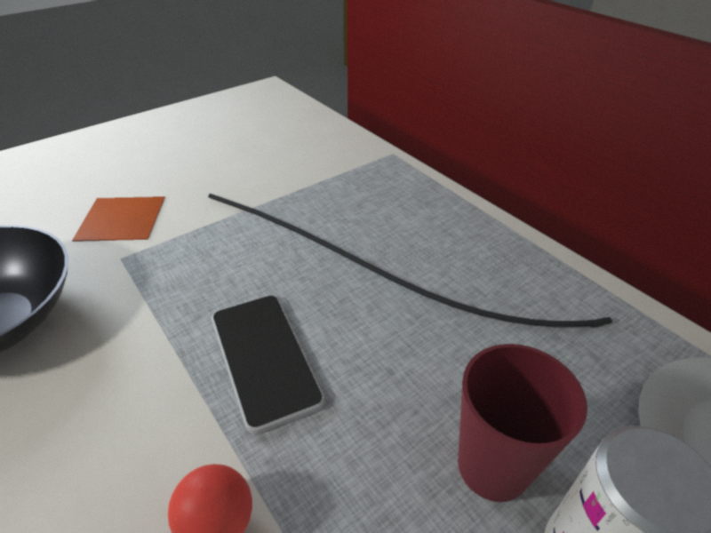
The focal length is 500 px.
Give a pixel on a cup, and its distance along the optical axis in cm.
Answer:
[518, 410], 38.9 cm

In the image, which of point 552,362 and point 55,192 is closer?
point 552,362

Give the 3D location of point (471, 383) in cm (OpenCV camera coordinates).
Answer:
(8.3, 8.4, 35.9)

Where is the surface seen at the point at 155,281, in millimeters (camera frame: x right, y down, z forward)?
(-223, 16, 556)

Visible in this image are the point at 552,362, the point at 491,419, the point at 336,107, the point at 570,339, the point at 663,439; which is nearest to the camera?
the point at 663,439

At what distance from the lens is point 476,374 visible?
36.0 centimetres

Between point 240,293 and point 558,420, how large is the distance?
33.8 centimetres

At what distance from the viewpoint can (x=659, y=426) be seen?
41.4cm

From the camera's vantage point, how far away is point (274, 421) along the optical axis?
42.0cm

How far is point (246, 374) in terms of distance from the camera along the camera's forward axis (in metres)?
0.454

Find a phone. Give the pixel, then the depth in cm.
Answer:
[266,364], 46.3 cm

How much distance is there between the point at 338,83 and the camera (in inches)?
110.37

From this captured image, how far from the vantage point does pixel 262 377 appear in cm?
45.2

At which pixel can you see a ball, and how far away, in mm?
(211, 502), 324 mm

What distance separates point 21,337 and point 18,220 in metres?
0.251

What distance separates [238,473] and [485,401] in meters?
0.192

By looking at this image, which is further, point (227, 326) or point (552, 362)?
point (227, 326)

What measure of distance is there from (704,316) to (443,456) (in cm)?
51.6

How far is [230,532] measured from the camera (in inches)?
12.90

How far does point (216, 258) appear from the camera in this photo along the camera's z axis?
58.4cm
